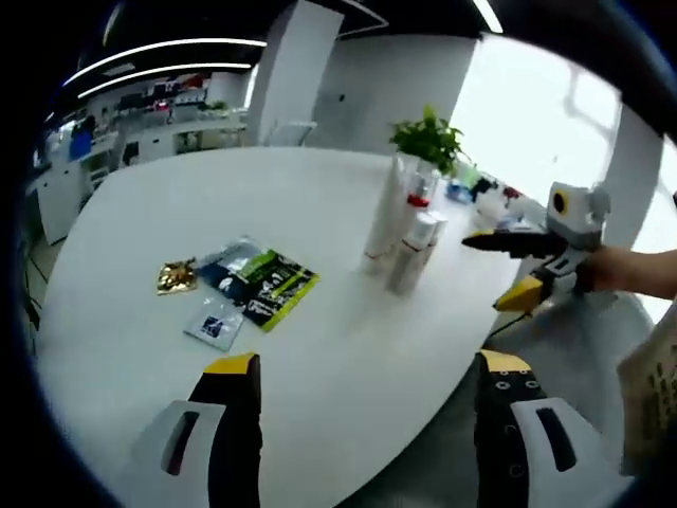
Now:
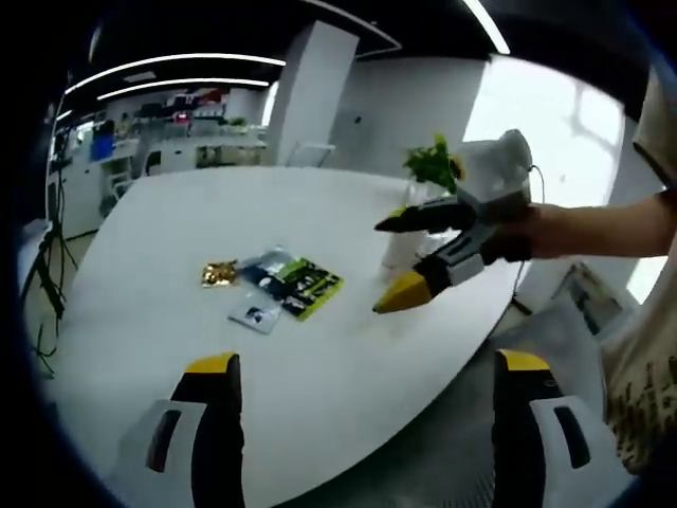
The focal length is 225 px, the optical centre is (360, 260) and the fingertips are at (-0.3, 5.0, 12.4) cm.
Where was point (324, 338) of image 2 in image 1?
[296, 348]
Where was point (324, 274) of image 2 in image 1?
[295, 269]
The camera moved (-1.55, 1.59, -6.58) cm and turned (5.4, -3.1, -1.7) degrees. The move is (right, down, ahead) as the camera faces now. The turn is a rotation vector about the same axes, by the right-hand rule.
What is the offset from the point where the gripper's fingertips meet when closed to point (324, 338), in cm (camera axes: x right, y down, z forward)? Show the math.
Match in image 1: (296, 348)
Lens distortion: too large to triangulate
Estimated depth ~ 27.4 cm
Right of the camera ~ -4.7 cm
Down from the camera ~ 10.0 cm
From the fingertips = (right, down, depth) - fingertips = (-4.7, 10.0, 27.4) - (-0.3, 5.0, 12.4) = (-4.4, 5.0, 15.0) cm
Between the fingers? no
